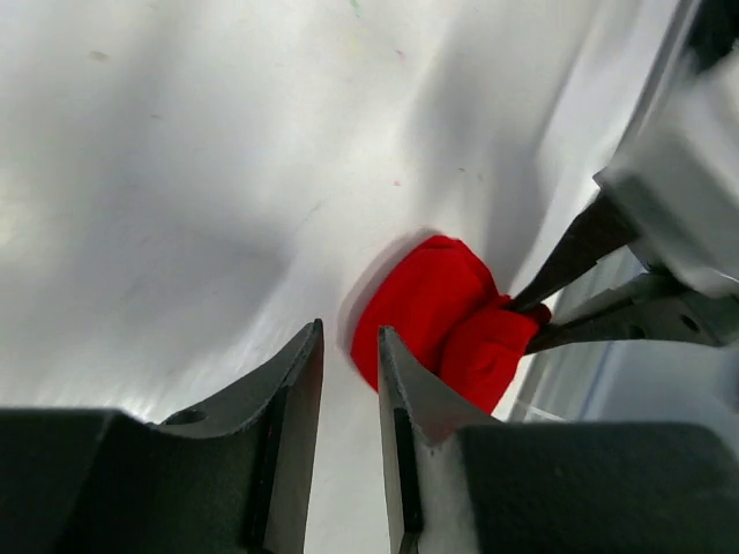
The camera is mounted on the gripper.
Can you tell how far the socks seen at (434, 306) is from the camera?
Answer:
22.3 cm
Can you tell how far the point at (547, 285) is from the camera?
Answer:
20.7 cm
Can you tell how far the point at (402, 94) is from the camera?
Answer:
20.8 cm
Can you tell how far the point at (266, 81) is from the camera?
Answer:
17.3 cm
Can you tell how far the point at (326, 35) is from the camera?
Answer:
18.3 cm
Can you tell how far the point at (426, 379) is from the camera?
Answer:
9.7 cm
